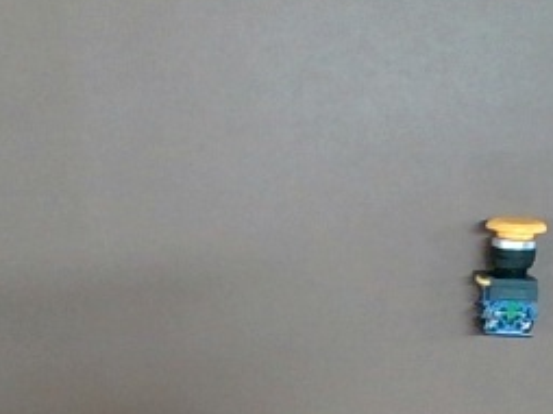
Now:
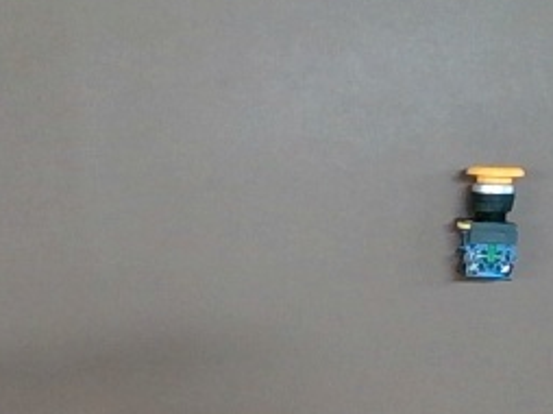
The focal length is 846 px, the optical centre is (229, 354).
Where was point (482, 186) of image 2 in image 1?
[502, 241]
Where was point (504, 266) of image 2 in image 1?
[524, 323]
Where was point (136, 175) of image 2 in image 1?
[142, 228]
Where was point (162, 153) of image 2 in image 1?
[169, 205]
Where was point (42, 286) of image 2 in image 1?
[47, 341]
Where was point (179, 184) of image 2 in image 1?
[188, 236]
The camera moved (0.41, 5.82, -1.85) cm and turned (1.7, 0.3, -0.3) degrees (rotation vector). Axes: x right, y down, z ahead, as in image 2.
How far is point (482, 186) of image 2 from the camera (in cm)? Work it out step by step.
Match in image 1: (502, 241)
Lens distortion: small
Corrected for the turn = (502, 241) rotated by (-1.7, -0.3, 0.3) degrees = (497, 268)
Shift in y = 268 - 186 = 82 px
Pixels from centre = 268 - 354 = -86 px
Depth = (focal length * move down - pixels from centre * move ahead) / shift = (846 * 5.82 - (-86) * (-1.85)) / 82 = (4923.72 - 159.1) / 82 = 4764.62 / 82 = 58.1 cm
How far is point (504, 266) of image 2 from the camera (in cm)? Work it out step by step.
Match in image 1: (524, 323)
Lens distortion: small
Corrected for the turn = (524, 323) rotated by (-1.7, -0.3, 0.3) degrees = (519, 350)
Shift in y = 350 - 266 = 84 px
Pixels from centre = 350 - 354 = -4 px
Depth = (focal length * move down - pixels from centre * move ahead) / shift = (846 * 5.82 - (-4) * (-1.85)) / 84 = (4923.72 - 7.4) / 84 = 4916.32 / 84 = 58.5 cm
